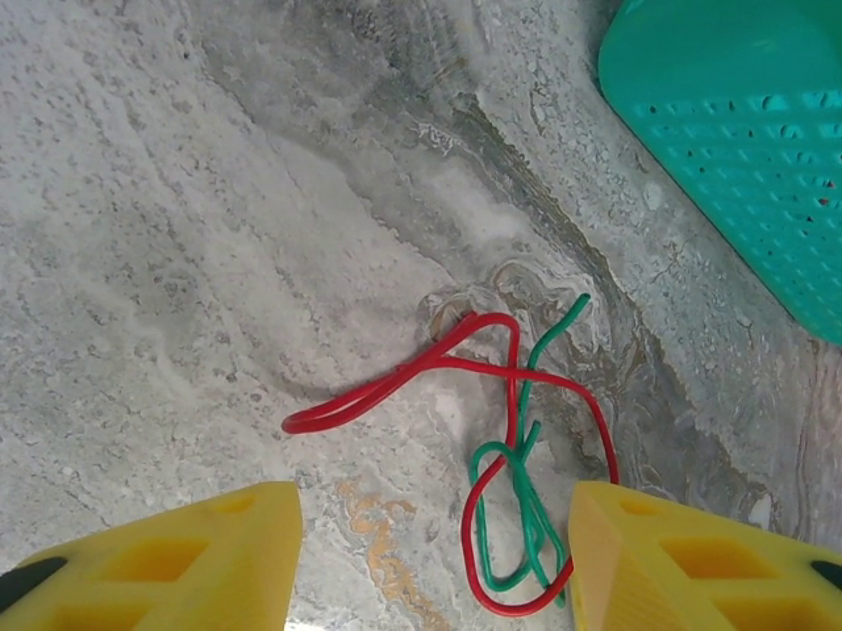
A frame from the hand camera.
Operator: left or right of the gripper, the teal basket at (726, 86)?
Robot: right
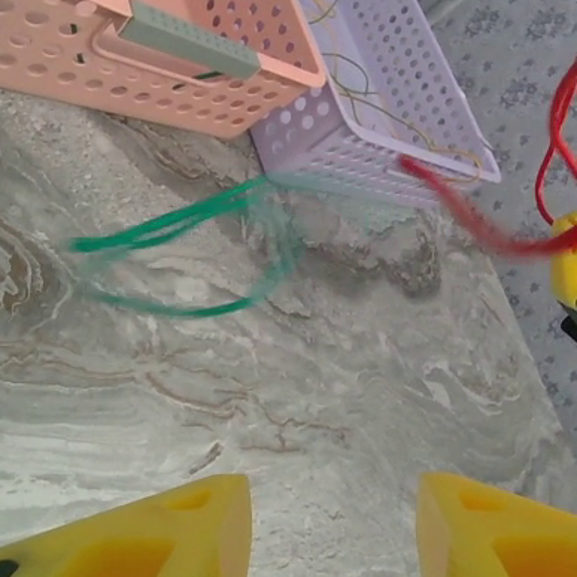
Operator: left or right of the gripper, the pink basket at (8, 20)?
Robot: left
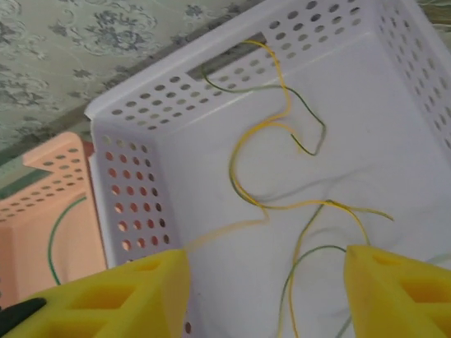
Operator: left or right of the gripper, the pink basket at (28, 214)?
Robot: left
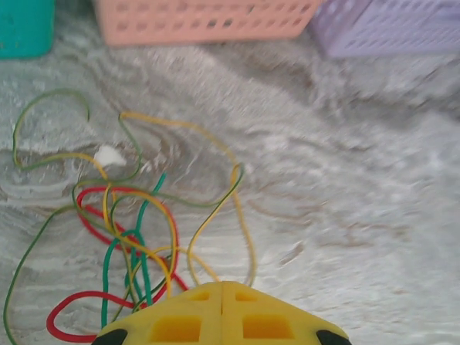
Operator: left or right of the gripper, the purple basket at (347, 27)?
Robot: right
